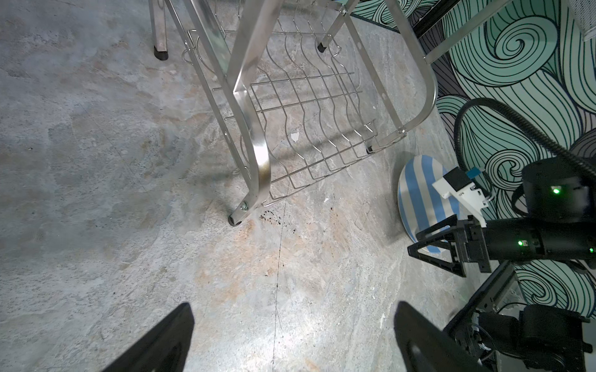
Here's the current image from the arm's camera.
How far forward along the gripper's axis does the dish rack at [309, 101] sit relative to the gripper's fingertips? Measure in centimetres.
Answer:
The dish rack at [309, 101]: 35.1 centimetres.
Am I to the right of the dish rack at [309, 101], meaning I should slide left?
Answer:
No.
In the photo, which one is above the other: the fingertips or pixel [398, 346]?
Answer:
In the photo, the fingertips are above pixel [398, 346].
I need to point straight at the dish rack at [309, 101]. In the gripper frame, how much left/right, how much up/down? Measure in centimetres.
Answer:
The gripper should go 3.3 centimetres right and 5.3 centimetres up.
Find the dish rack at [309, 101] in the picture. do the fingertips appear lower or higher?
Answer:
The fingertips are lower in the picture.
